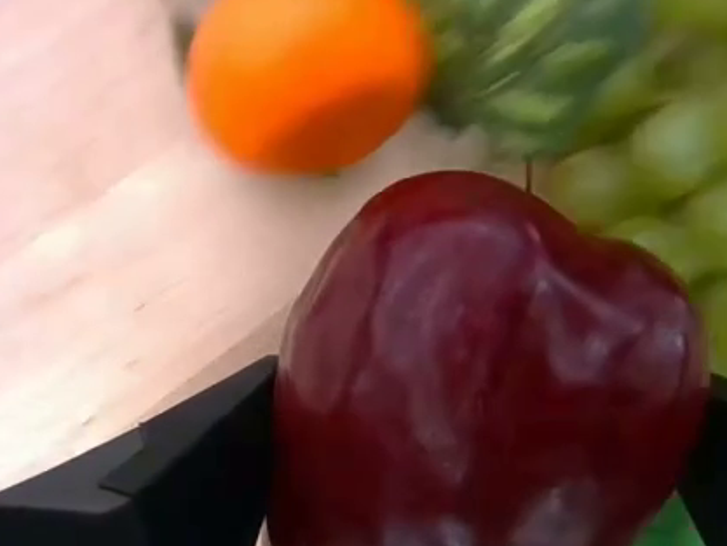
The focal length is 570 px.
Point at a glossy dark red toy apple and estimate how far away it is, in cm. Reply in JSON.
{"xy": [489, 388], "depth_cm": 7.1}
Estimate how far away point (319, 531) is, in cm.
7.8
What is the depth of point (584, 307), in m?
0.074
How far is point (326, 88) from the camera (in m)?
0.096
